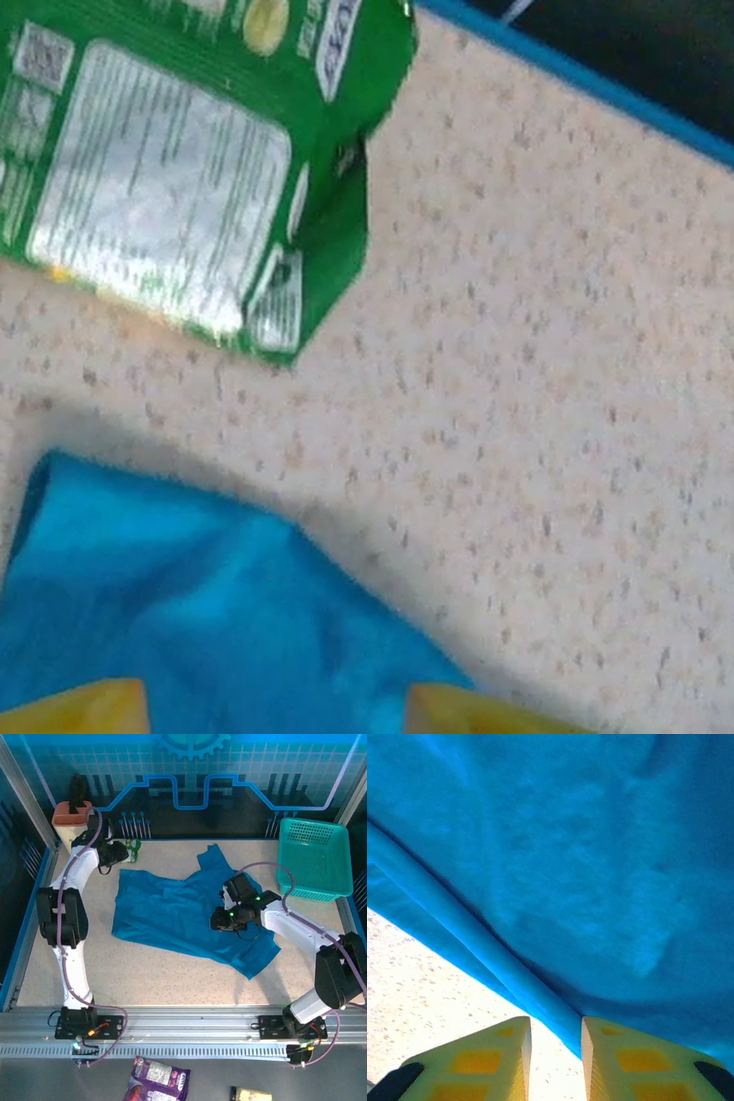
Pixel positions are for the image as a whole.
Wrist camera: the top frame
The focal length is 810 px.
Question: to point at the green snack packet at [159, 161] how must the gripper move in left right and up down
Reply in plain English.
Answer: That's 2.9 cm to the left and 4.1 cm up.

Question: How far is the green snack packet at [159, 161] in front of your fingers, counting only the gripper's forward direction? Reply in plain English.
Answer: Still 14.0 cm.

